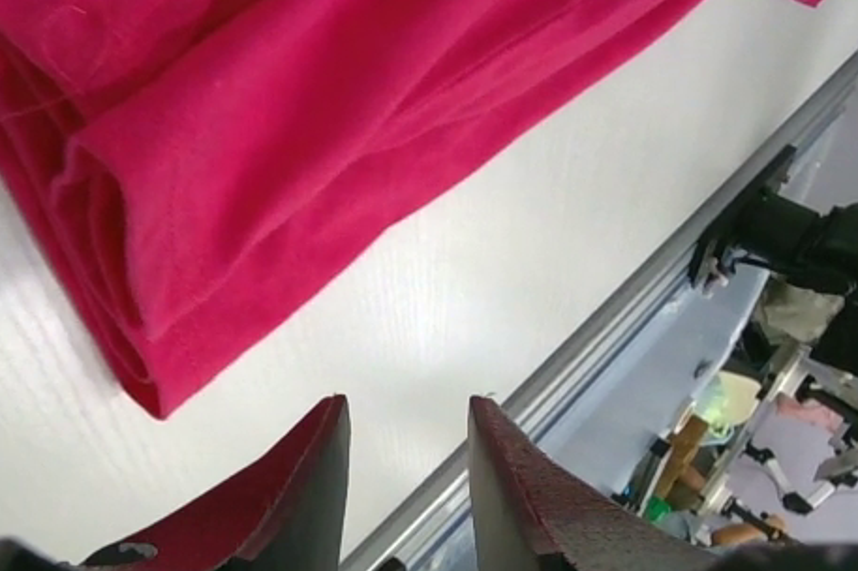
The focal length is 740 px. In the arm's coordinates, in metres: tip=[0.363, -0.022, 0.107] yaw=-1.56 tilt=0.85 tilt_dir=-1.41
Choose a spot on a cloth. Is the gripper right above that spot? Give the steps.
Cloth: pixel (218, 72)
Going straight down, the gripper lands at: (203, 269)
Offset right in the picture ≈ 0.012 m
Offset up in the picture ≈ 0.049 m
Picture right, in the arm's axes = (cos(yaw), sin(yaw)) = (cos(-1.56), sin(-1.56)) = (0.011, -1.000)
Picture up, in the arm's axes = (-sin(yaw), cos(yaw)) = (1.000, 0.011)
Move = offset right · picture right + offset up · picture up = 0.012 · (0.011, -1.000) + 0.049 · (1.000, 0.011) = (0.049, -0.011) m
New position = tip + move = (0.363, -0.022) + (0.049, -0.011) = (0.412, -0.033) m
Length of the move = √(0.049² + (-0.011)²) = 0.050 m
Lined up (within 0.02 m)? 0.050 ≥ 0.02, so no
